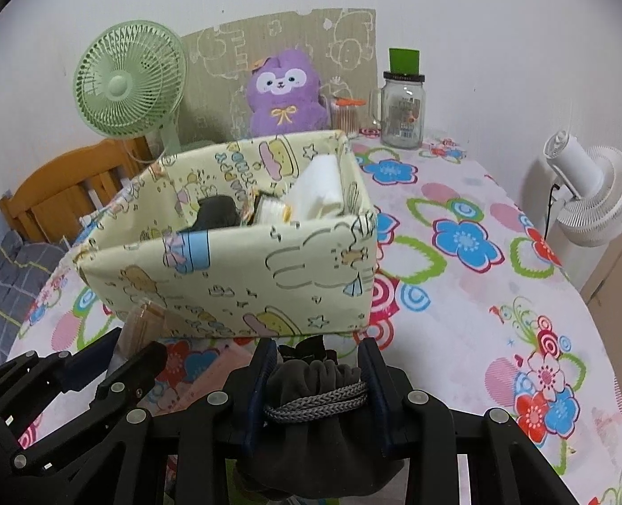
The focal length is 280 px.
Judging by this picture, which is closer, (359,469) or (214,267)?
(359,469)

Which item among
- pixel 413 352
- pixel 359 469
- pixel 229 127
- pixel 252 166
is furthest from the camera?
pixel 229 127

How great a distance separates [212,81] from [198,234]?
1.792 feet

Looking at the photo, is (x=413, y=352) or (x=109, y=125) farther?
(x=109, y=125)

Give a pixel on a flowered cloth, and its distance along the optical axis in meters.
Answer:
(475, 247), 0.245 meters

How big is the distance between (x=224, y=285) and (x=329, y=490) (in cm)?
11.4

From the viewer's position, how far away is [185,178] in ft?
0.84

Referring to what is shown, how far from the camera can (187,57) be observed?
0.45 meters

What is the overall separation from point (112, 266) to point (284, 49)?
0.54 m

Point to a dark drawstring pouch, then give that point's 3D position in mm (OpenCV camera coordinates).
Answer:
(315,425), at (1, 57, 78)

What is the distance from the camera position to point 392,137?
0.44 metres

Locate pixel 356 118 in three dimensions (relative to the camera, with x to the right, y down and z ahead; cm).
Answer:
(8.6, -26.2, 48.4)

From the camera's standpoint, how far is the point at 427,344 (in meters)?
0.18

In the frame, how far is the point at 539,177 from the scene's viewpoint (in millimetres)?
569

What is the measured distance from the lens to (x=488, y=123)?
50.9cm

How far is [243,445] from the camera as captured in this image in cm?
5.9

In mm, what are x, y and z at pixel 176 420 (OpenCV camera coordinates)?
(-42, 51, 65)

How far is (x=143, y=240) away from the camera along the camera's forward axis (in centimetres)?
21.2

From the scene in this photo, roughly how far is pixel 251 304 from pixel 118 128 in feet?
1.39

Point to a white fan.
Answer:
[595, 194]
